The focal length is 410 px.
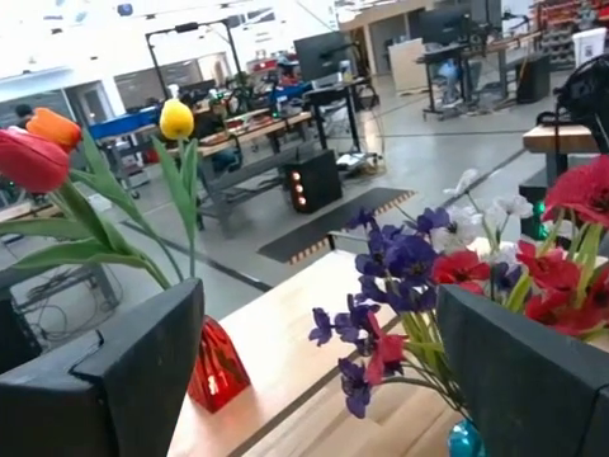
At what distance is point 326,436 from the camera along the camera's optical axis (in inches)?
20.93

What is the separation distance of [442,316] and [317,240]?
3.107m

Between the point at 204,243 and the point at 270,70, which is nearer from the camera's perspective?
the point at 204,243

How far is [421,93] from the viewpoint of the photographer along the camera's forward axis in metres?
5.728

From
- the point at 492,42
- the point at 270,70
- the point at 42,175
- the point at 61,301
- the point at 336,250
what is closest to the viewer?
the point at 42,175

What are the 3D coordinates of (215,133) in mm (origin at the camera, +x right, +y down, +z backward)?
(-808, -851, -3681)

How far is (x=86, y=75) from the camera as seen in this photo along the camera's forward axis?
4372mm

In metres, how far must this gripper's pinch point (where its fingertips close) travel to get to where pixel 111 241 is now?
0.227

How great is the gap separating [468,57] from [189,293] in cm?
603.7

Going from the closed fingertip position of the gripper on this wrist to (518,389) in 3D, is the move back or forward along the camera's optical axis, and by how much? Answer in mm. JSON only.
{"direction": "back", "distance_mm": 33}

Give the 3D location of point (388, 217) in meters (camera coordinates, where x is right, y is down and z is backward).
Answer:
(0.656, -0.084, -3.243)

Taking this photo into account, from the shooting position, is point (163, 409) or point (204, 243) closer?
point (163, 409)

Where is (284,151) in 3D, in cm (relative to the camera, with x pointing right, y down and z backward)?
(-19.1, -73.2, -393.0)

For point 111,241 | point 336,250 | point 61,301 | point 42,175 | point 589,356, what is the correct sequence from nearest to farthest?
point 589,356 → point 42,175 → point 111,241 → point 336,250 → point 61,301

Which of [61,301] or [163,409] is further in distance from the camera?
[61,301]

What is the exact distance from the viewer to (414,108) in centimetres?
601.6

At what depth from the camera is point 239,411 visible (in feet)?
1.305

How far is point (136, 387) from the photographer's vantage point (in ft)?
0.224

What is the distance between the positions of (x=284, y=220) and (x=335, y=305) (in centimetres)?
322.5

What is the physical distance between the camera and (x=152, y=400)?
7.5cm

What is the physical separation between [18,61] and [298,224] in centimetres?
339.6

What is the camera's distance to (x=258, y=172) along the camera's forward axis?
143.91 inches

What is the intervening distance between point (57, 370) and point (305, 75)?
4.284 m

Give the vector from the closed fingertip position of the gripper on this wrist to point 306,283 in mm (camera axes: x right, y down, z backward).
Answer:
(-4, 61, -495)

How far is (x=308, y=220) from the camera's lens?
3613mm

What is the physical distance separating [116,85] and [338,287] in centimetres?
479.7

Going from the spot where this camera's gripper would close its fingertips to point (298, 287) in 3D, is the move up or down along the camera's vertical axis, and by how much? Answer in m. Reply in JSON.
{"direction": "down", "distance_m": 0.066}
